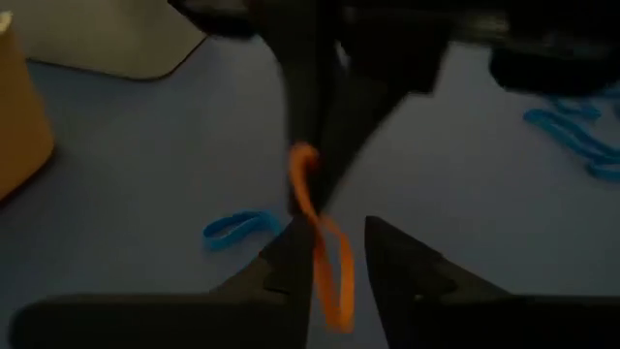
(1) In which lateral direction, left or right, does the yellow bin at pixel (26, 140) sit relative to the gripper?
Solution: left
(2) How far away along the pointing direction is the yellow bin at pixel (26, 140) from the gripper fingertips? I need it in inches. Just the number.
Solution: 2.9
